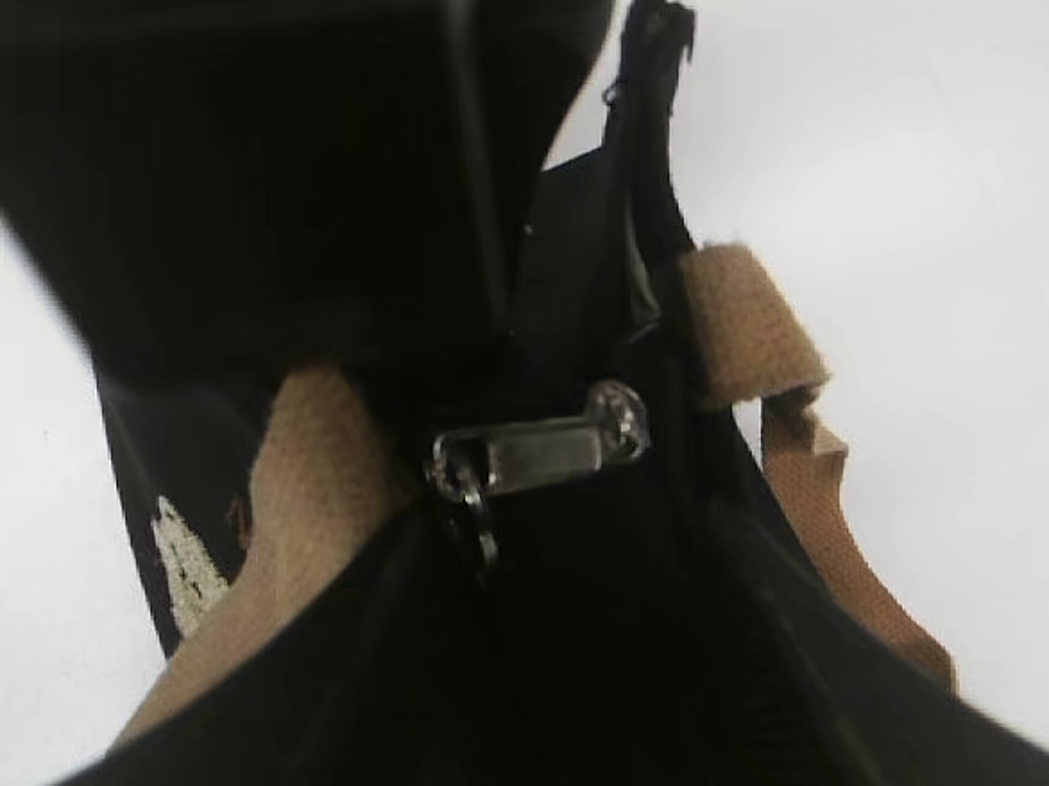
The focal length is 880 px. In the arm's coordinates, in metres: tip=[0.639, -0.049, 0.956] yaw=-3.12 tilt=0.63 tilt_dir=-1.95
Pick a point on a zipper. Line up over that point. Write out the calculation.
Zipper: at (536, 448)
Spot straight below the gripper: (568, 581)
Offset right in the image: about -0.009 m
Offset up in the image: about 0.017 m
Image right, in the arm's axes = (cos(yaw), sin(yaw)) = (cos(-3.12), sin(-3.12)) = (-1.000, -0.022)
Image up, in the arm's axes = (-sin(yaw), cos(yaw)) = (0.022, -1.000)
Move = offset right * image right + offset up * image up = -0.009 * (-1.000, -0.022) + 0.017 * (0.022, -1.000) = (0.009, -0.017) m
Target = tip + move = (0.639, -0.049) + (0.009, -0.017) = (0.648, -0.066) m
Distance to move = sqrt(0.009^2 + (-0.017)^2) = 0.019 m
Already lined up (within 0.02 m)? 0.019 < 0.02, so yes
